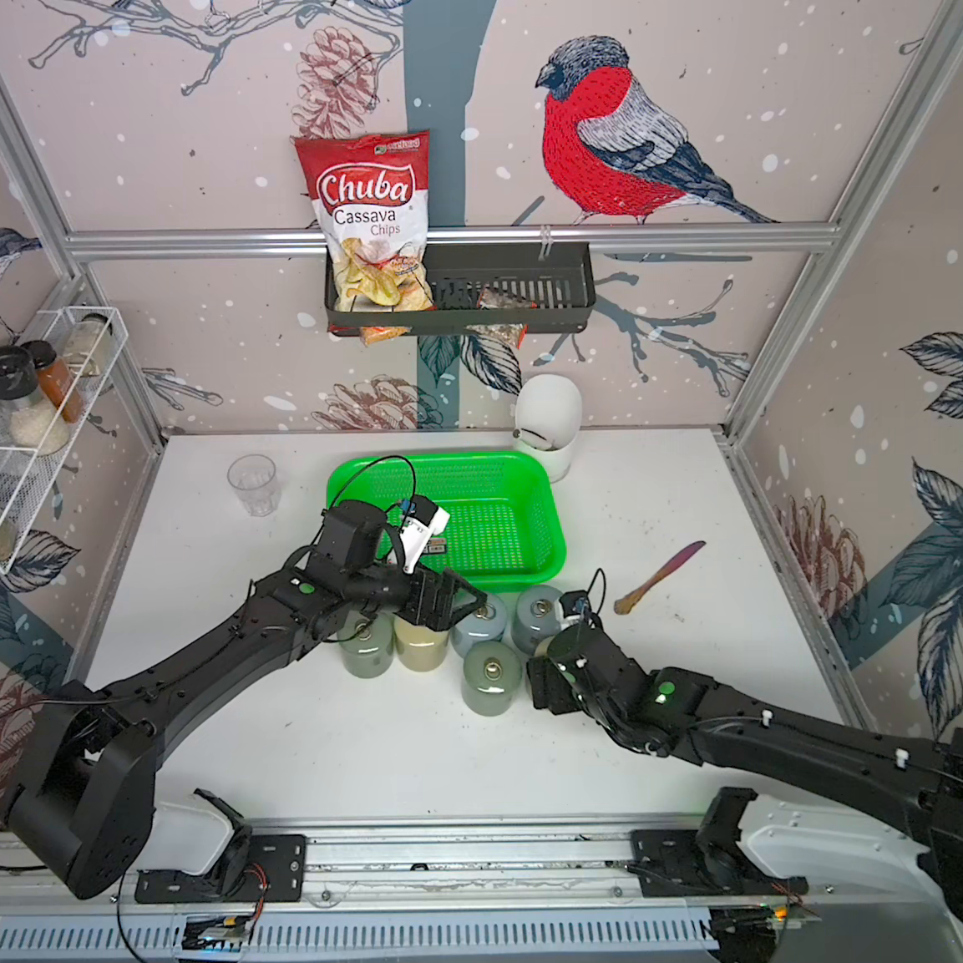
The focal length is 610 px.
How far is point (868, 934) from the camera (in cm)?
68.8
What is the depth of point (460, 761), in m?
0.841
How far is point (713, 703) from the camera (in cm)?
58.1
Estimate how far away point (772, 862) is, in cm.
60.8
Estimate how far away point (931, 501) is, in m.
0.802
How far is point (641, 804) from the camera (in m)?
0.799
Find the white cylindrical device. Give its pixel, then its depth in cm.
(550, 408), 109.1 cm
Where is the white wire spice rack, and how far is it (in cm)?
(83, 346), 85.4 cm
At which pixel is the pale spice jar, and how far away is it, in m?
(85, 349), 0.851 m
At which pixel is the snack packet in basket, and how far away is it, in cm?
(489, 299), 92.5 cm
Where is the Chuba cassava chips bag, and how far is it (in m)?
(380, 259), 0.873 m
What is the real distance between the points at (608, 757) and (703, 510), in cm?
49.9
